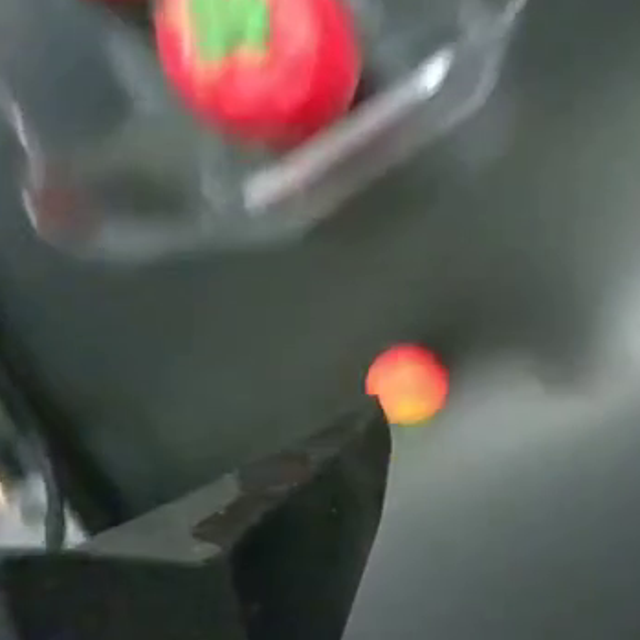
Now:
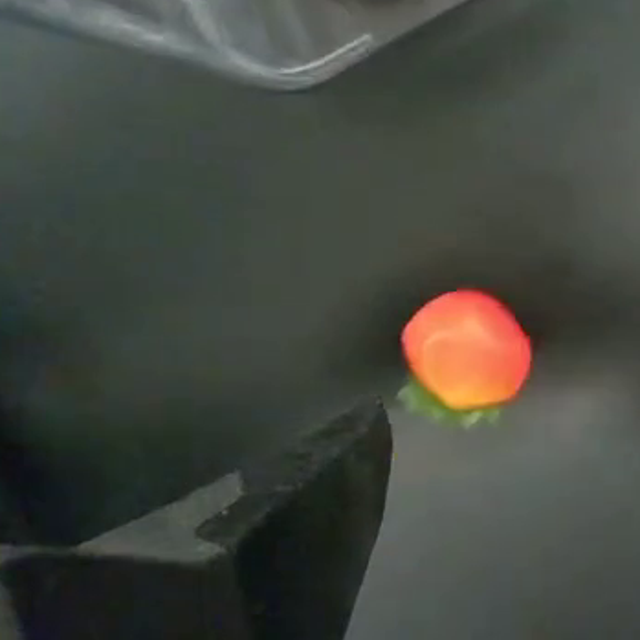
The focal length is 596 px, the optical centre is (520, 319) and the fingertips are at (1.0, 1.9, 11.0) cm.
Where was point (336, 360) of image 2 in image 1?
[324, 404]
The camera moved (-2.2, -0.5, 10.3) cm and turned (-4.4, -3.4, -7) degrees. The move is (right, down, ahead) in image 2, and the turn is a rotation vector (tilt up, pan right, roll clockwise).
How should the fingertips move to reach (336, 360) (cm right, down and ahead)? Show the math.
In image 1: (324, 404)
Lens distortion: small
With the camera's turn undone = (324, 404) rotated by (4.4, 3.4, 7) degrees = (358, 335)
Disparity in y = 335 - 360 = -25 px
Pixels from centre = 335 - 319 = 16 px
Depth = (focal length * move down - pixels from centre * move ahead) / disparity = (596 * (-0.5) - 16 * 10.3) / (-25) = (-298 - 164.8) / (-25) = -462.8 / (-25) = 18.5 cm
Right of the camera = (x - centre x) * depth / focal length = (336 - 520) * 18.5 / 596 = -5.7 cm
Down from the camera = (y - centre y) * depth / focal length = (360 - 319) * 18.5 / 596 = 1.3 cm
From the fingertips = (right, down, depth) - fingertips = (-5.7, 1.3, 18.5) - (1.0, 1.9, 11.0) = (-6.7, -0.6, 7.5) cm
Is that point where the fingertips would close? no
